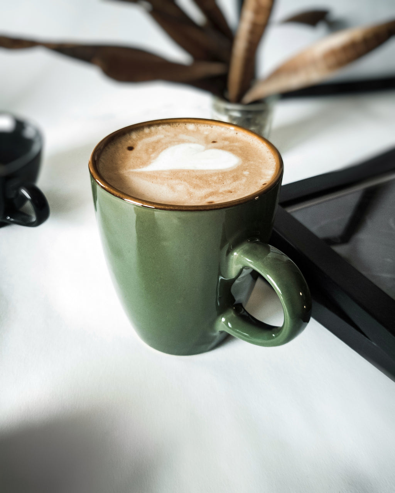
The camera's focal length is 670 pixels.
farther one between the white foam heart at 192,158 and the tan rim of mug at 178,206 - the white foam heart
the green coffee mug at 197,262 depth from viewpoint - 29 centimetres
